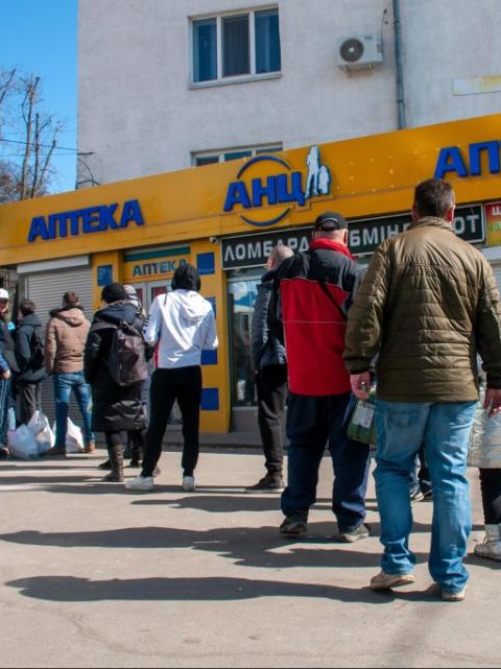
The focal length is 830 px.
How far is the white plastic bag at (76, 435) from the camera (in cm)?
960.2
